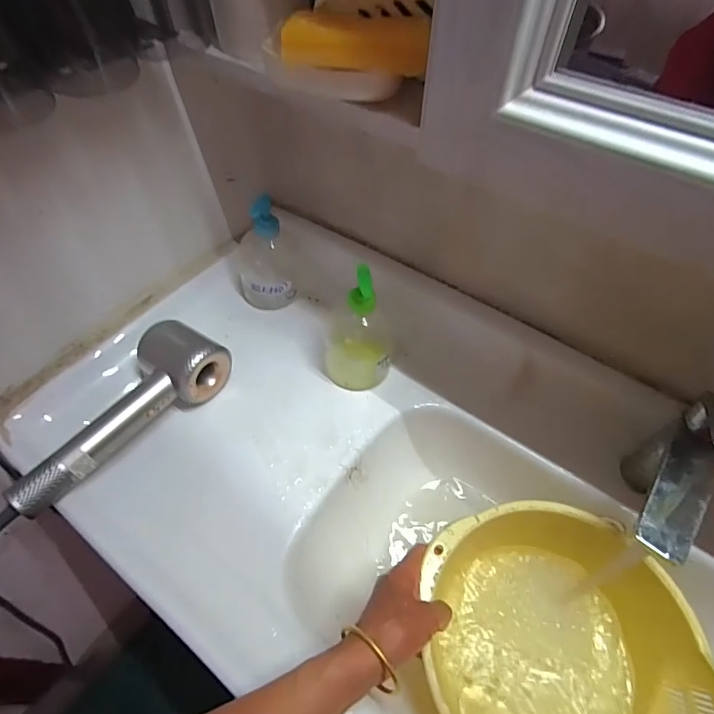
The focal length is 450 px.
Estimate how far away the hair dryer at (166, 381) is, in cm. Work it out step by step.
Edges: (199, 332), (1, 531)
True span: about 30.8 cm
Apparent span = sqrt((199 - 1)^2 + (531 - 332)^2) = 281 px
Depth = focal length * true span / apparent span = 450 * 30.8 / 281 = 49.3 cm
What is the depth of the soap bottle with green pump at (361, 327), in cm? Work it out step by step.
Edges: (360, 263), (360, 391)
True span: about 15.0 cm
Apparent span = 391 - 263 = 128 px
Depth = focal length * true span / apparent span = 450 * 15.0 / 128 = 52.7 cm
